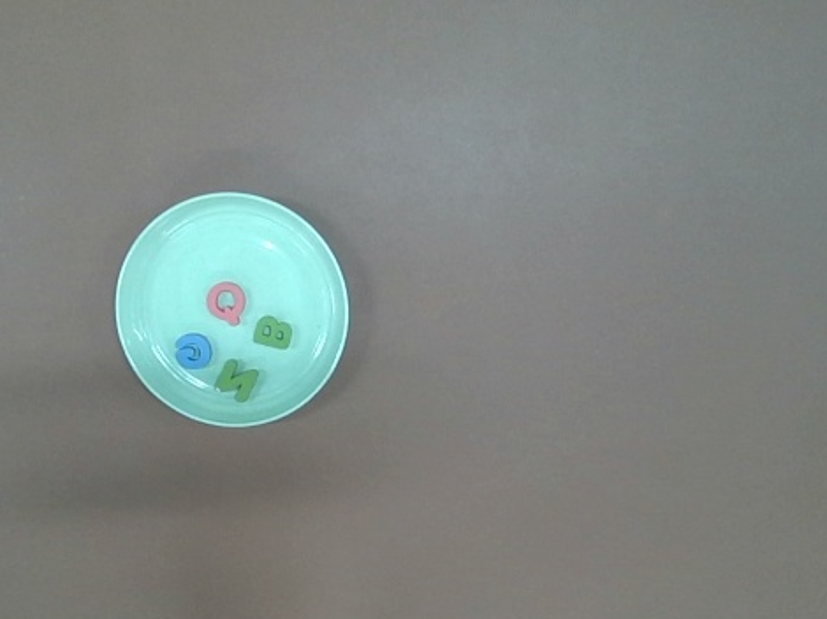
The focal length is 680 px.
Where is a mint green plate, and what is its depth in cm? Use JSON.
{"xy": [233, 298], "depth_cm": 59.6}
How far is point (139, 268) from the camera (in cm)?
57.8
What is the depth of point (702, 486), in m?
0.628
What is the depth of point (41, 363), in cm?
61.6
